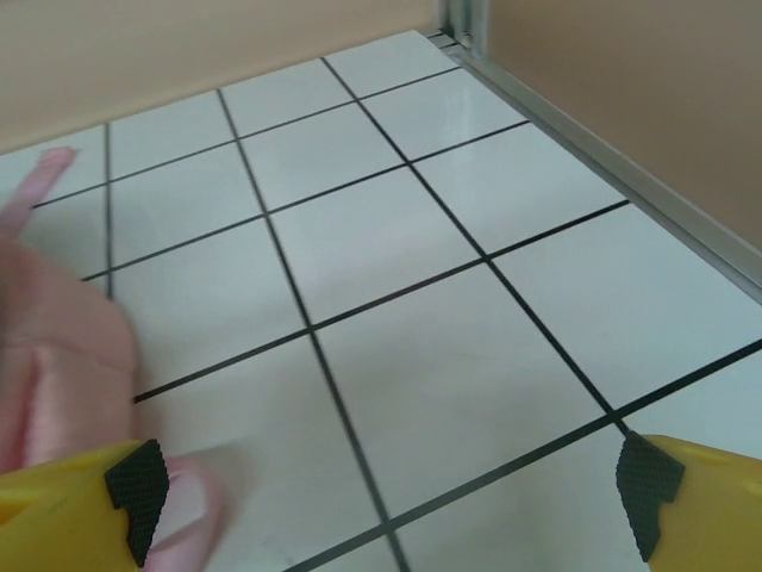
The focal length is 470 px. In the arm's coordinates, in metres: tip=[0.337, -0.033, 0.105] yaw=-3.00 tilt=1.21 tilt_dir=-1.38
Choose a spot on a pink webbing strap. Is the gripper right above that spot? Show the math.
Pink webbing strap: at (54, 161)
Going straight down, the gripper lands: below the picture
Offset right in the picture ~ -0.273 m
Offset up in the picture ~ 0.289 m
Picture right, in the arm's axes = (cos(yaw), sin(yaw)) = (cos(-3.00), sin(-3.00)) = (-0.990, -0.141)
Picture up, in the arm's axes = (-sin(yaw), cos(yaw)) = (0.141, -0.990)
Move = offset right * picture right + offset up * picture up = -0.273 * (-0.990, -0.141) + 0.289 * (0.141, -0.990) = (0.311, -0.248) m
Target = tip + move = (0.337, -0.033) + (0.311, -0.248) = (0.648, -0.281) m
Length of the move = sqrt(0.311**2 + (-0.248)**2) = 0.398 m
Lined up (within 0.02 m)? 0.398 >= 0.02, so no
